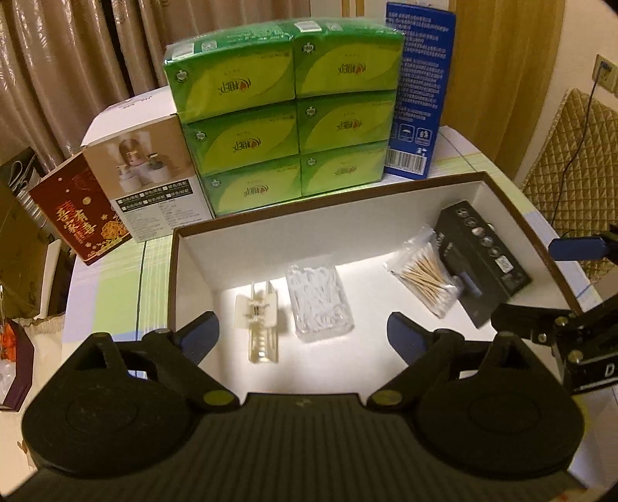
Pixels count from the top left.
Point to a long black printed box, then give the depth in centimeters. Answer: (483, 258), 25.1 cm
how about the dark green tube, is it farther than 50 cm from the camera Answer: The camera can't see the dark green tube from here.
